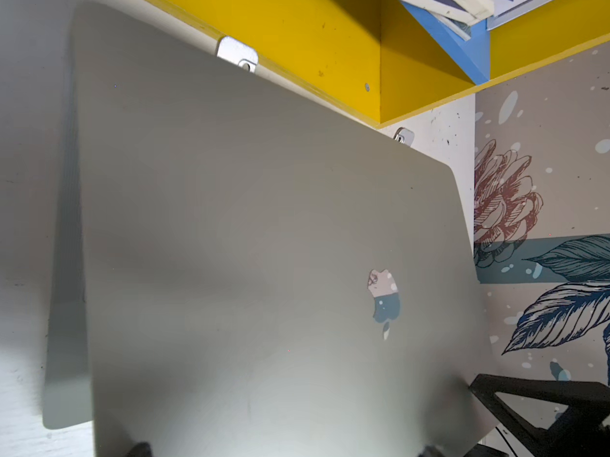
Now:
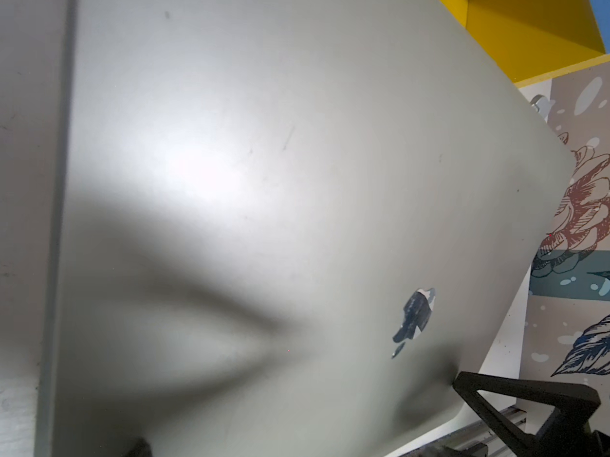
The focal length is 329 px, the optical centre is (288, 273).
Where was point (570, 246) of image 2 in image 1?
[506, 237]
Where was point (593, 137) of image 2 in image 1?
[515, 142]
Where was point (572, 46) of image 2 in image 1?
[454, 79]
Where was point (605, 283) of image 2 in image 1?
[537, 267]
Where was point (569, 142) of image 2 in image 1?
[497, 147]
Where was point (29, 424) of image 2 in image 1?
[37, 394]
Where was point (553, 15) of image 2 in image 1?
[440, 56]
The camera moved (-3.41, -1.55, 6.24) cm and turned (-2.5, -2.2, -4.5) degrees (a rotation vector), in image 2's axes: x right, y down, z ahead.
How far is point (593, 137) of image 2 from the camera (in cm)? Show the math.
Match in image 1: (515, 142)
Lens distortion: small, but non-square pixels can throw off triangulation
Depth by eye ≈ 61.5 cm
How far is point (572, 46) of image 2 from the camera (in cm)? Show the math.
Match in image 1: (454, 79)
Lens distortion: small, but non-square pixels can throw off triangulation
Depth by eye ≈ 28.8 cm
